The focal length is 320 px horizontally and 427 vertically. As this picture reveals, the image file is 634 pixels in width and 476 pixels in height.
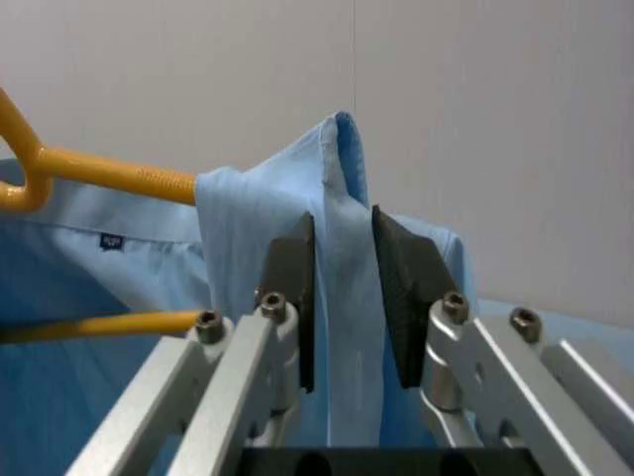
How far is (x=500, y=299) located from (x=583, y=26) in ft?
0.968

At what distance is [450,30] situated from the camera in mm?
492

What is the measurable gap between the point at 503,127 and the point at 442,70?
0.113 meters

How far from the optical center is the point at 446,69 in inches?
19.76

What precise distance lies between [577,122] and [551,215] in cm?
9.7

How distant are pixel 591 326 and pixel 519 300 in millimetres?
85

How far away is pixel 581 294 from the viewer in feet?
1.449

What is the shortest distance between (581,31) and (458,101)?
15.5 cm

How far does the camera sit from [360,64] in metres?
0.572

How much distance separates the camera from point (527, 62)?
0.447 metres

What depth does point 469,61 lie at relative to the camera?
0.484 m

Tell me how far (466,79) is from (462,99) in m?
0.022

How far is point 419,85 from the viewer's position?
52.6 cm

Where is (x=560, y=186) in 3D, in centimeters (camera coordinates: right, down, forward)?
(34.2, -5.6, 44.3)

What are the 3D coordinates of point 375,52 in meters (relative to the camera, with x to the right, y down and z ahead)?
(0.106, -0.245, 0.556)

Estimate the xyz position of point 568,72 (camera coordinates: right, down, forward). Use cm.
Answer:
(33.9, -16.8, 42.5)

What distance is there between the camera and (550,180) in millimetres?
449

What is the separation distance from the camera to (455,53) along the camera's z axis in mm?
492
